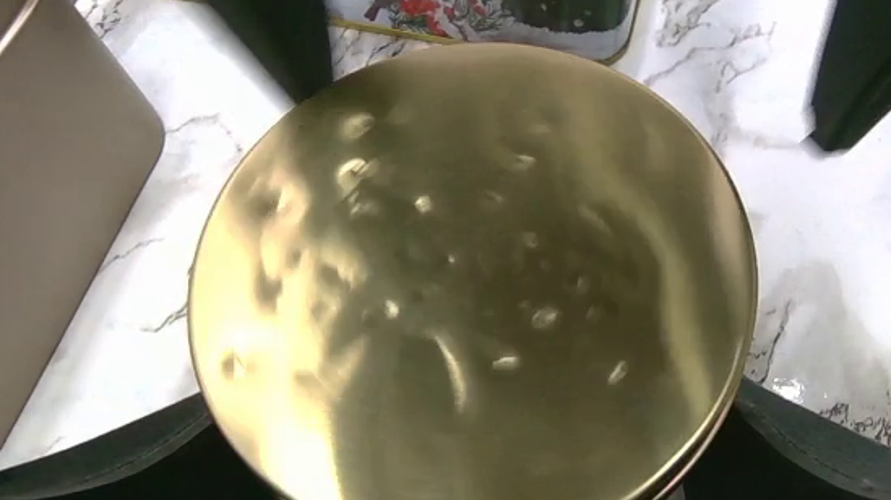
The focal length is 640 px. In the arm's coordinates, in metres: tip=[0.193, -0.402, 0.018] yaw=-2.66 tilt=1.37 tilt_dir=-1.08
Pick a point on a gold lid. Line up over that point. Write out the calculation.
Gold lid: at (474, 280)
Where the gripper would land: (496, 355)
Offset right in the picture ≈ 0.001 m
Offset up in the picture ≈ -0.013 m (measured parallel to the ground, though from here the point appears above the landing spot)
Picture right, in the arm's axes = (cos(yaw), sin(yaw)) = (cos(-2.66), sin(-2.66)) = (-0.886, -0.463)
Picture up, in the arm's axes = (-sin(yaw), cos(yaw)) = (0.463, -0.886)
Move = offset right × picture right + offset up × picture up = 0.001 × (-0.886, -0.463) + (-0.013) × (0.463, -0.886) = (-0.007, 0.011) m
New position = tip + move = (0.193, -0.402) + (-0.007, 0.011) = (0.186, -0.391) m
Distance to move = √((-0.007)² + 0.011²) = 0.013 m
Already lined up (within 0.02 m)? 0.013 < 0.02, so yes
